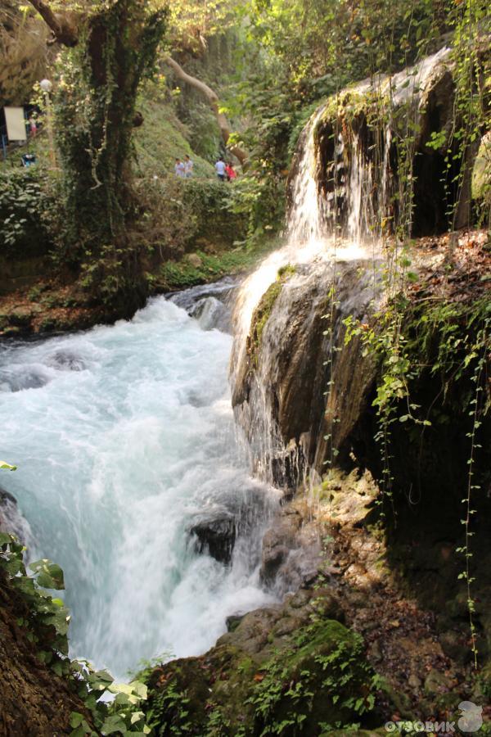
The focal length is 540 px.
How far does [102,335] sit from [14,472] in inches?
221

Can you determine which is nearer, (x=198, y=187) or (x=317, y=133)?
(x=317, y=133)

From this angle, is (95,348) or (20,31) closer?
(95,348)

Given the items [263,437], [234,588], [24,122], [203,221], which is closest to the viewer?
[234,588]

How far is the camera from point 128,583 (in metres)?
5.57

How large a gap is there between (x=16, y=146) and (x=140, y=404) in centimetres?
1363

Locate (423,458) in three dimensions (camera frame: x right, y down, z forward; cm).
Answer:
(149, 75, 453)

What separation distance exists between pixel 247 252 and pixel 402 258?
24.2 feet

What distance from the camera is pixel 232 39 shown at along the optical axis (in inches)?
952

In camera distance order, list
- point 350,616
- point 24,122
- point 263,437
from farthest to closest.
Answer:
point 24,122 → point 263,437 → point 350,616

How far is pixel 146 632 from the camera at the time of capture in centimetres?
518

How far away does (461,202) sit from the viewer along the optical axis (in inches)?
207

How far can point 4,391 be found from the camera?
8805mm

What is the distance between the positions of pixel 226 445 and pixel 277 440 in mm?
1180

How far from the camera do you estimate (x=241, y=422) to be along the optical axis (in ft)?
23.0

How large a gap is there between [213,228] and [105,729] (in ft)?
52.2

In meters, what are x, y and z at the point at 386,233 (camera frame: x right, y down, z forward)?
(1.48, -1.41, 5.67)

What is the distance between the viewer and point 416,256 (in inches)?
195

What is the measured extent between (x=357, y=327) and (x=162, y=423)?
4.03 metres

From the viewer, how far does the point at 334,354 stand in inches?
195

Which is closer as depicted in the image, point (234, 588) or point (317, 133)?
point (234, 588)

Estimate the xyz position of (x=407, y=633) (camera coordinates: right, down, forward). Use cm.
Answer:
(126, 206, 421)

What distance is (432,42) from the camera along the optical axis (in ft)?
24.8
